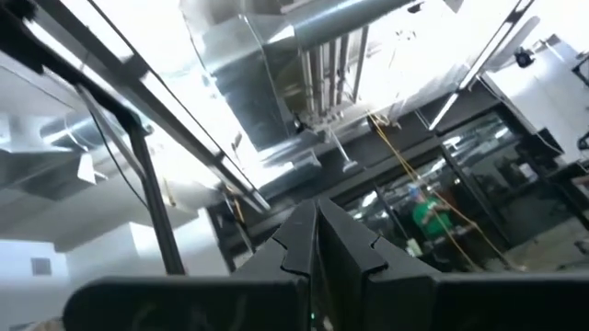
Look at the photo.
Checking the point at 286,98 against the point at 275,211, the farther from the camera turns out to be the point at 275,211.
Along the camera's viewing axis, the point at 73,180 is 1.8 m out.
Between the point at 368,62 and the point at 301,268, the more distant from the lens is the point at 368,62.
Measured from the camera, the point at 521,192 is 4.0 m away.
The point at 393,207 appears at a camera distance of 4.3 m.
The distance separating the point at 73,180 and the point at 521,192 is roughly 4.9 m.
